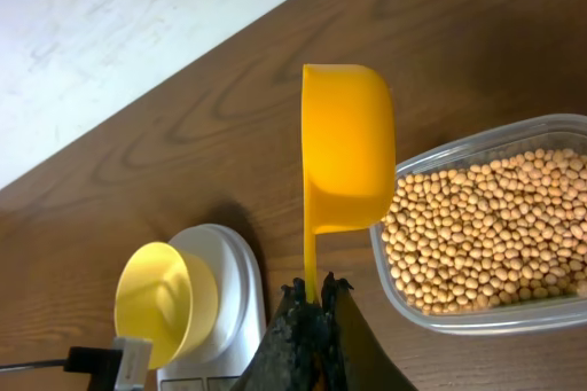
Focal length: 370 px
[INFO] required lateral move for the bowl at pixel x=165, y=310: left
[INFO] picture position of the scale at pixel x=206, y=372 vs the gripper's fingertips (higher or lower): lower
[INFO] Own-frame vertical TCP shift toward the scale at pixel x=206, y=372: down
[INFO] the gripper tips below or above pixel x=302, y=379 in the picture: above
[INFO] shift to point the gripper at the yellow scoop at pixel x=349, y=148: 0.012 meters right, then 0.038 meters up
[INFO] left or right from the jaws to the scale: left
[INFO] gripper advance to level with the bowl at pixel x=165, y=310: 0.238 meters
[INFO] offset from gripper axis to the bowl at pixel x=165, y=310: 0.155 meters left, then 0.225 meters down
